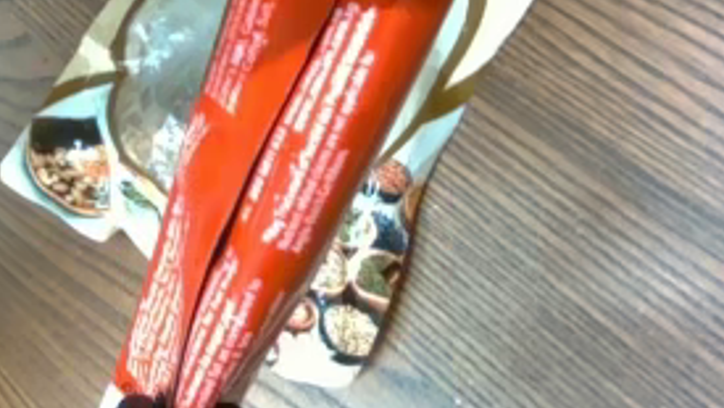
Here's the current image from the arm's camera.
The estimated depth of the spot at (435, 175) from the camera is 28.2 centimetres.
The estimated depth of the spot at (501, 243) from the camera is 27.4 centimetres.
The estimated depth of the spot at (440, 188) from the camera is 28.1 centimetres.
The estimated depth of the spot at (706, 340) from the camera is 25.5 centimetres.
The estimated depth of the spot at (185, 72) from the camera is 29.0 centimetres.
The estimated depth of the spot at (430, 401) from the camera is 28.1 centimetres.
